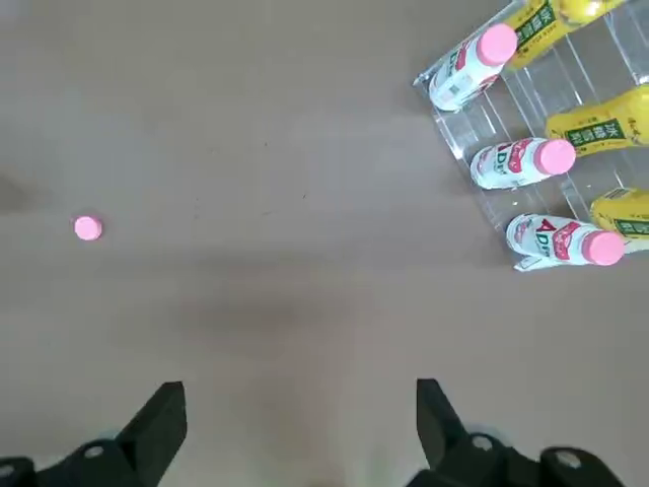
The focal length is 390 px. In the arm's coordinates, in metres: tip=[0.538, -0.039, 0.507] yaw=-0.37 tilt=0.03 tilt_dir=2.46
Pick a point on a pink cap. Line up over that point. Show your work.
Pink cap: pixel (499, 41)
Where the gripper would land: (331, 246)
Gap right in the picture ~ 0.185 m
Gap up in the picture ~ 0.244 m
Picture right, in the arm's axes = (cos(yaw), sin(yaw)) = (cos(-0.37), sin(-0.37)) = (0.932, -0.362)
Picture up, in the arm's axes = (-sin(yaw), cos(yaw)) = (0.362, 0.932)
Move = gap right * picture right + gap up * picture up = 0.185 * (0.932, -0.362) + 0.244 * (0.362, 0.932) = (0.261, 0.160) m
Goal = tip + move = (0.538, -0.039) + (0.261, 0.160) = (0.799, 0.121) m
Distance to move = sqrt(0.261**2 + 0.160**2) = 0.306 m
Lined up before the move (within 0.02 m)? 0.306 >= 0.02, so no
